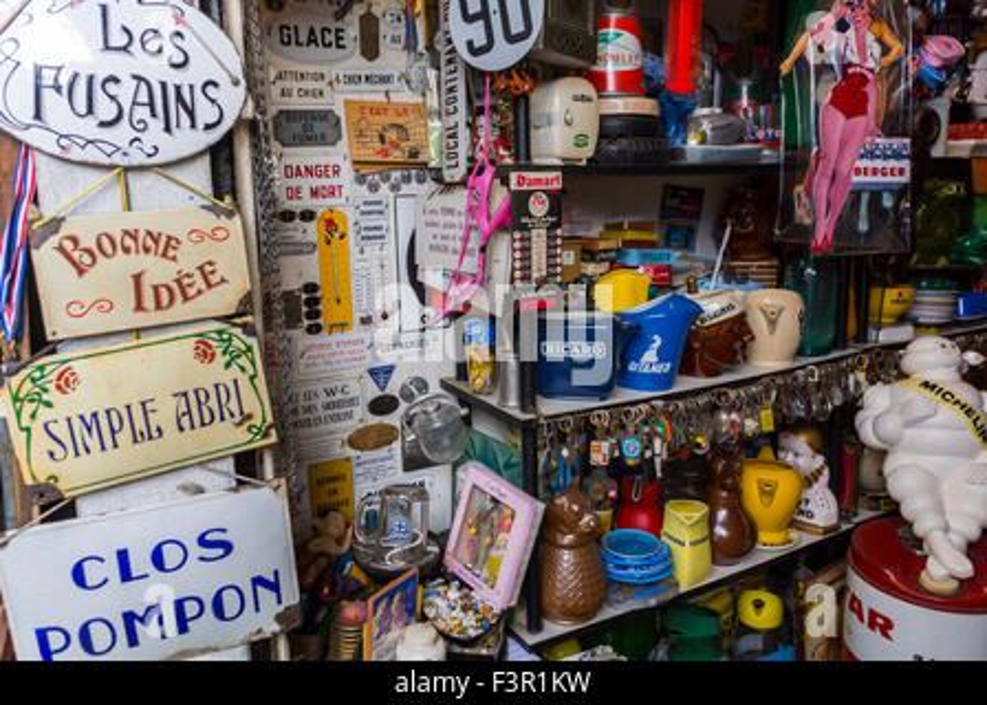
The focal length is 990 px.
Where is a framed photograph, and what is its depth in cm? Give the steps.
Pixel: (492, 536)
Opposite edges: (490, 470), (499, 611)
Size in the image = √((499 - 490)² + (611 - 470)²) = 141 px
Real size ≈ 23.0 cm
Distance = focal length · real size / size in the image = 990 · 23.0 / 141 = 161.5 cm
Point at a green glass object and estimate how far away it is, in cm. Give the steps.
Pixel: (816, 300)
Opposite edges: (809, 256), (820, 353)
Size in the image = √((820 - 809)² + (353 - 256)²) = 98 px
Real size ≈ 18.5 cm
Distance = focal length · real size / size in the image = 990 · 18.5 / 98 = 186.9 cm
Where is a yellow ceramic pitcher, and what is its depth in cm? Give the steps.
Pixel: (769, 496)
Opposite edges: (765, 446), (776, 545)
Size in the image = √((776 - 765)² + (545 - 446)²) = 100 px
Real size ≈ 18.4 cm
Distance = focal length · real size / size in the image = 990 · 18.4 / 100 = 182.2 cm
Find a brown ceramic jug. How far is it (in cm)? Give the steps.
Pixel: (571, 560)
Opposite edges: (569, 487), (571, 624)
Size in the image = √((571 - 569)² + (624 - 487)²) = 137 px
Real size ≈ 22.1 cm
Distance = focal length · real size / size in the image = 990 · 22.1 / 137 = 159.7 cm
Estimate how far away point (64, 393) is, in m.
1.257
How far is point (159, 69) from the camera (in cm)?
125.7
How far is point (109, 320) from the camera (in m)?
1.270
